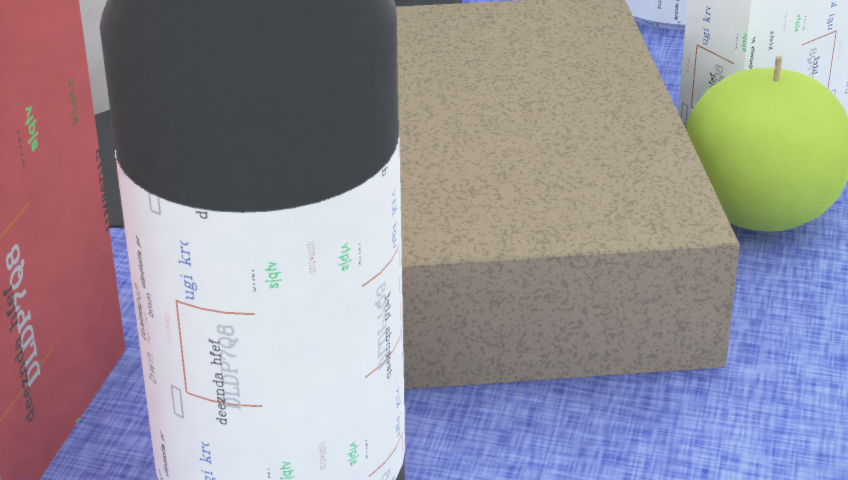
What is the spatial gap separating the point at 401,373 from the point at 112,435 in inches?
5.47

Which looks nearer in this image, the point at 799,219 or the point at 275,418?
the point at 275,418

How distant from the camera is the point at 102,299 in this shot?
1.931 ft

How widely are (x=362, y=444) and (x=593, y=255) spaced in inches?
5.24

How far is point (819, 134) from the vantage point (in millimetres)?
643

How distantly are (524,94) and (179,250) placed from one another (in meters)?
0.26

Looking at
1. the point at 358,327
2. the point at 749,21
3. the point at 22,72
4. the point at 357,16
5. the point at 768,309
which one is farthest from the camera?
the point at 749,21

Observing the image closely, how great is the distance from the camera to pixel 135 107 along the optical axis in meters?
0.41

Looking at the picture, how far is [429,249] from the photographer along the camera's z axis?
571 millimetres

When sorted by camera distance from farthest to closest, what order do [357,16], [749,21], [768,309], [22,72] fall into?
1. [749,21]
2. [768,309]
3. [22,72]
4. [357,16]

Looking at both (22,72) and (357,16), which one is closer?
(357,16)

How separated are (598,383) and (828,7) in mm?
217

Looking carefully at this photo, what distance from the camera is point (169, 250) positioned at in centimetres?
43.1

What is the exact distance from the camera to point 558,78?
26.50 inches

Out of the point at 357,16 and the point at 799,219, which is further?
the point at 799,219

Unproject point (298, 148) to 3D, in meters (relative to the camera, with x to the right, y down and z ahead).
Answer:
(-0.031, -0.022, 0.409)

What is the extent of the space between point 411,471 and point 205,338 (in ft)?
0.46

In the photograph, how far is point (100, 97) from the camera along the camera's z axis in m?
0.76

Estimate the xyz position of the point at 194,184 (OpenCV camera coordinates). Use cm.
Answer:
(-5.7, -1.4, 41.4)

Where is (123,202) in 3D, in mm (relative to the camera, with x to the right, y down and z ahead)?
(-80, -10, 443)

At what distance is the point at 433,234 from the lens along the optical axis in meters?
0.58

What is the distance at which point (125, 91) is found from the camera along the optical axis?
16.26 inches

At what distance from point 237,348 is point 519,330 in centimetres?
16.5
